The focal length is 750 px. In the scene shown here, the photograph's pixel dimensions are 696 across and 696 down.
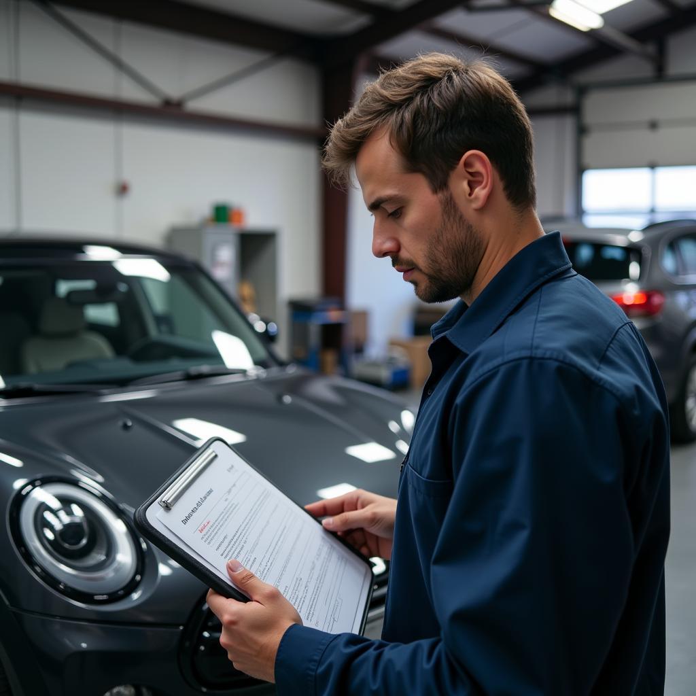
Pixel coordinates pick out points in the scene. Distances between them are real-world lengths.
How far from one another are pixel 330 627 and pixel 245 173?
7.23 meters

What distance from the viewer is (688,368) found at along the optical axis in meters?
5.29

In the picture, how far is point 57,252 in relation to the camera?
8.61 feet

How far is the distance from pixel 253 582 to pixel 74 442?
102cm

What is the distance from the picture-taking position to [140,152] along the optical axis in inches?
270

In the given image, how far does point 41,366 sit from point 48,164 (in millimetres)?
4247

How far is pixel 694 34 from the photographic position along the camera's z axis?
10430 mm

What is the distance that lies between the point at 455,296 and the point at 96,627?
3.20 feet

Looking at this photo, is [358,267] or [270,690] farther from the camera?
[358,267]

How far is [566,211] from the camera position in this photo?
1132cm

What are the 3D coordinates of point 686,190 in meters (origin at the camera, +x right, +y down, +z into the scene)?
(4.71, -2.19, 10.46)

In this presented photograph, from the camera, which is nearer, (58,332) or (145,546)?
(145,546)

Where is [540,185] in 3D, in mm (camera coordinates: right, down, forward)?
(2957, -2487, 11531)

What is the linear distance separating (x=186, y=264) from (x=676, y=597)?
2.41 meters

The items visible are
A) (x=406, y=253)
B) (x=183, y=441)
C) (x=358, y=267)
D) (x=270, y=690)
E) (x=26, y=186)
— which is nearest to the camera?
(x=406, y=253)

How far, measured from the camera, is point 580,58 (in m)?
11.1

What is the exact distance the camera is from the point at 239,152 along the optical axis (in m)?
7.82

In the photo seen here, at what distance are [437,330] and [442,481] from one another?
0.31m

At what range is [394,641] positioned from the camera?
41.2 inches

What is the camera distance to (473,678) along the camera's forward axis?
0.79 meters

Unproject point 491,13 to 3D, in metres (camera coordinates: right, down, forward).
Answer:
(1.66, -3.86, 8.66)

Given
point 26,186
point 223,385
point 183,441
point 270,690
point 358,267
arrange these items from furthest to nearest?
point 358,267, point 26,186, point 223,385, point 183,441, point 270,690

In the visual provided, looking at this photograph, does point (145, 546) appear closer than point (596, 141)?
Yes
